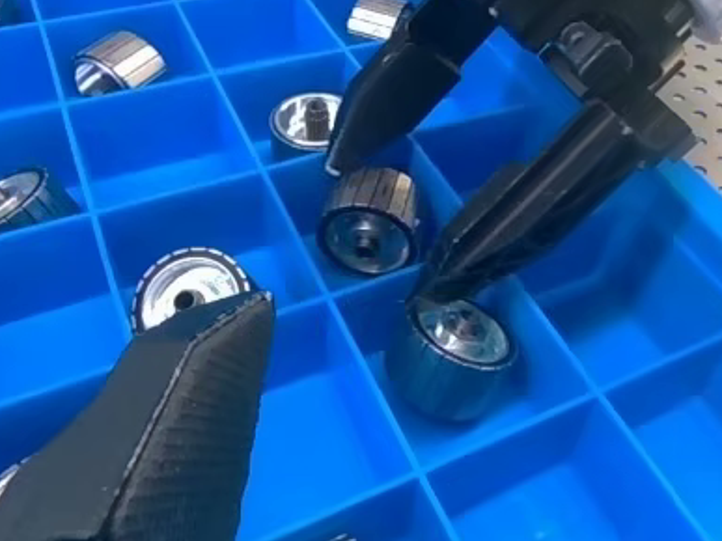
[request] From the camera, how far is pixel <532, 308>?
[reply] The camera sees pixel <532, 308> at a depth of 20.6 cm.
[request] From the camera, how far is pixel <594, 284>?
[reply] The camera sees pixel <594, 284> at a depth of 25.1 cm.
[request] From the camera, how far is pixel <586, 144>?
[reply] The camera sees pixel <586, 144> at a depth of 17.1 cm.
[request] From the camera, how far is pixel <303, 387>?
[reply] The camera sees pixel <303, 387> at a depth of 22.2 cm.
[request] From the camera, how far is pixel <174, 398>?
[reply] The camera sees pixel <174, 398> at a depth of 7.4 cm.
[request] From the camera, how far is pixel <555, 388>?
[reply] The camera sees pixel <555, 388> at a depth of 20.4 cm.
